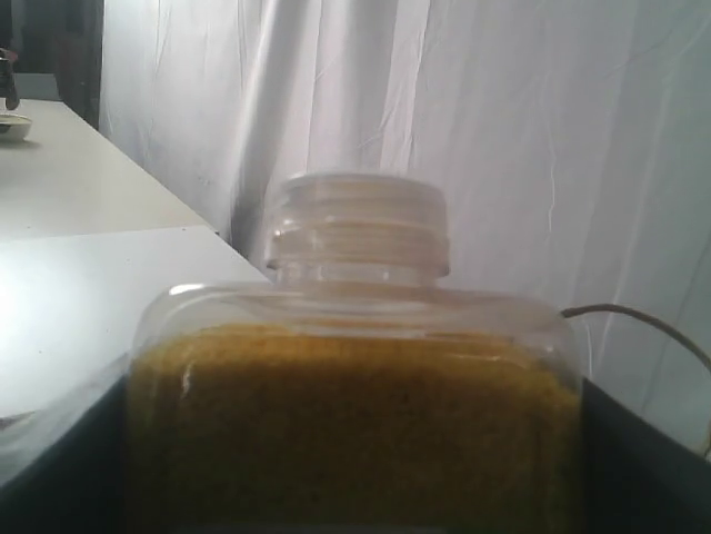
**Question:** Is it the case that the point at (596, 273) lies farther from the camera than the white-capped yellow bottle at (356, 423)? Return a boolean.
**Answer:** True

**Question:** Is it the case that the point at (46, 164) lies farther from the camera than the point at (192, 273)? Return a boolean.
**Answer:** True

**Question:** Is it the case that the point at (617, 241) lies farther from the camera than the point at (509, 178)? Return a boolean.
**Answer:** False

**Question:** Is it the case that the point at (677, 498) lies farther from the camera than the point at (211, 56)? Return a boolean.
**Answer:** False

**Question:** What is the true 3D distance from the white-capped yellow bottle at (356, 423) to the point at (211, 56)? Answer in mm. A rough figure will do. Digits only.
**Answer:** 1306

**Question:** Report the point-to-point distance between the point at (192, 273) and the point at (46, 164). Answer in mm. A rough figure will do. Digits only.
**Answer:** 770

